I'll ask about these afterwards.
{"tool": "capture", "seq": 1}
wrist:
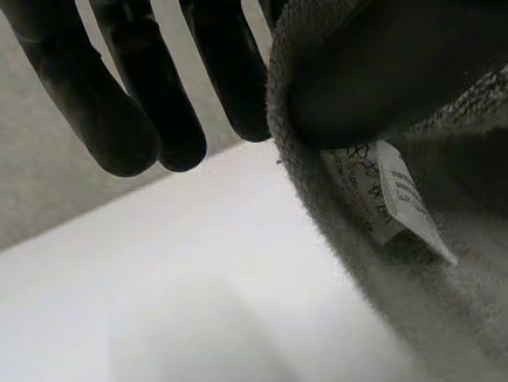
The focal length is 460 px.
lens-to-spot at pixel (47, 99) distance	57.5 centimeters.
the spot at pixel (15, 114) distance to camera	56.6 centimeters.
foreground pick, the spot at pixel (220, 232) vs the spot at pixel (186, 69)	The spot at pixel (220, 232).
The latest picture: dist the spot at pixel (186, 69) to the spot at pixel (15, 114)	22.4 centimeters.
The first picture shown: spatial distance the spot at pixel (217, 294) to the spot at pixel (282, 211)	12.5 centimeters.
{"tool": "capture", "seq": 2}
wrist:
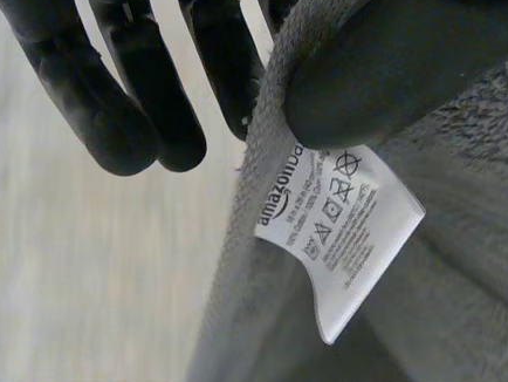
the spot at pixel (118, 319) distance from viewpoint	59.1 centimeters.
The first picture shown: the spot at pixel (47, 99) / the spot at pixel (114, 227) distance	18.3 centimeters.
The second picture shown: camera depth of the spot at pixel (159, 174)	58.7 centimeters.
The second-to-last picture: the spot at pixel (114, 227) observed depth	56.0 centimeters.
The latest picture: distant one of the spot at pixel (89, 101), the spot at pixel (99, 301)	The spot at pixel (99, 301).
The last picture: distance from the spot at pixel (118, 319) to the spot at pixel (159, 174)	19.1 centimeters.
